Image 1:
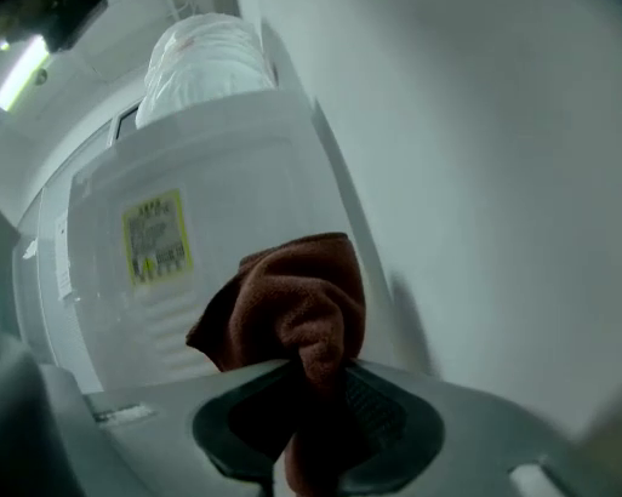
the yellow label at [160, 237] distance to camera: 4.4 inches
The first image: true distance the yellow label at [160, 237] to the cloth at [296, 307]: 4.3 inches
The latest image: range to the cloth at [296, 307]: 3.7 inches
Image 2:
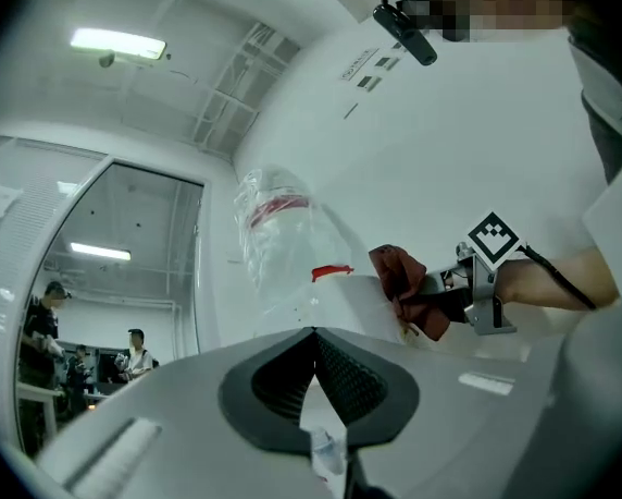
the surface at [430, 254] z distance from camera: 12.5 inches
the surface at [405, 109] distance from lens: 15.0 inches
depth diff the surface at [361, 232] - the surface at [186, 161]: -33.4 inches
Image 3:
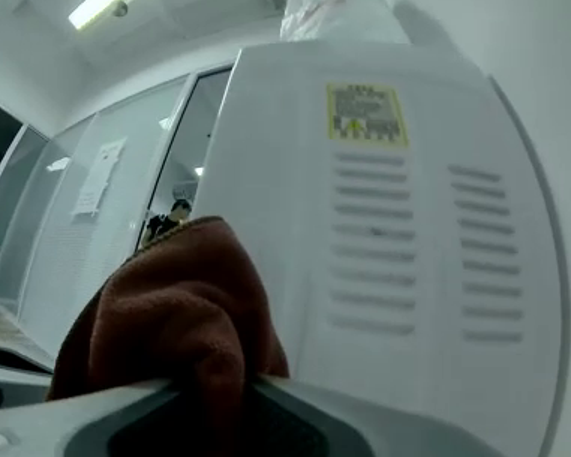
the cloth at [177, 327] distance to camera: 3.1 inches
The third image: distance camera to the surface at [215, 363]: 3.1 inches
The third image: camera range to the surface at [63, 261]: 43.1 inches
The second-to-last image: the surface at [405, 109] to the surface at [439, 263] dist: 19.0 inches
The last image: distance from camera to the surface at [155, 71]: 71.7 inches
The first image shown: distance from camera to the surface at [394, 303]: 4.9 inches
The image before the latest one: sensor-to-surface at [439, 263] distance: 11.9 inches
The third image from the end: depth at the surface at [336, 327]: 3.6 inches
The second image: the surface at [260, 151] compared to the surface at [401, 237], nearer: the surface at [401, 237]
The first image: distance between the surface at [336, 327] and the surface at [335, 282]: 1.0 inches
